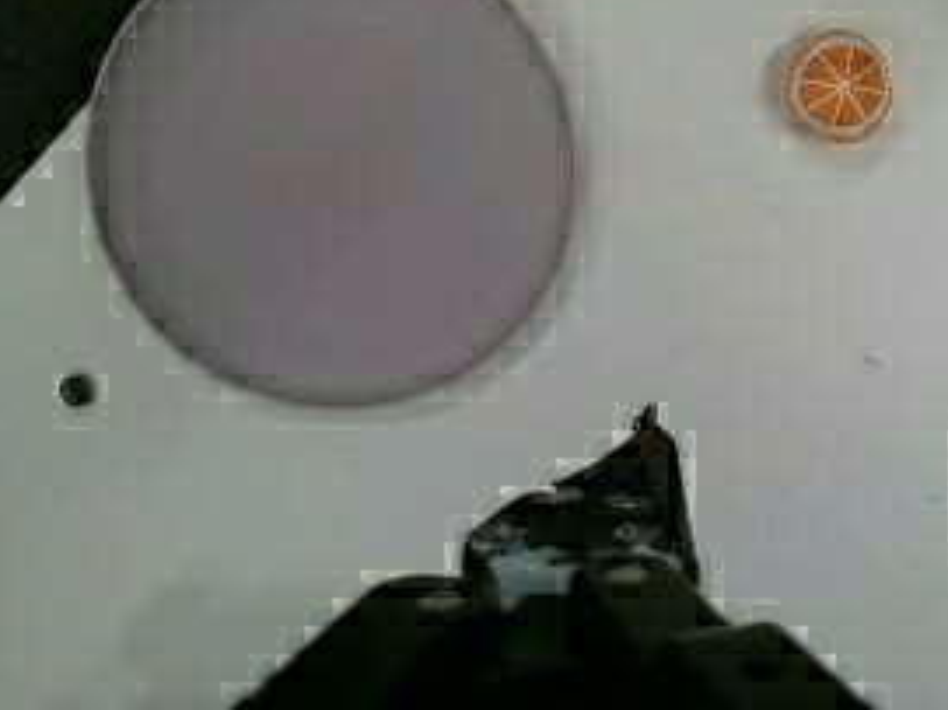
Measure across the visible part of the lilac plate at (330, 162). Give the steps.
True size ≈ 21.8 cm
Opposite edges: (89, 162), (571, 162)
Apparent size = 571 - 89 = 482 px
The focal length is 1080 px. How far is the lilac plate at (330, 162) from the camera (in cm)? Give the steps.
Distance = focal length * true size / apparent size = 1080 * 21.8 / 482 = 48.8 cm
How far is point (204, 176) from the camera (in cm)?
48.5
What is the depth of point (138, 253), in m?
0.487
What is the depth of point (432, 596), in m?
0.103
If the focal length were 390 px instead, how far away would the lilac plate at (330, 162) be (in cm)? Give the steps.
Distance = focal length * true size / apparent size = 390 * 21.8 / 482 = 17.6 cm
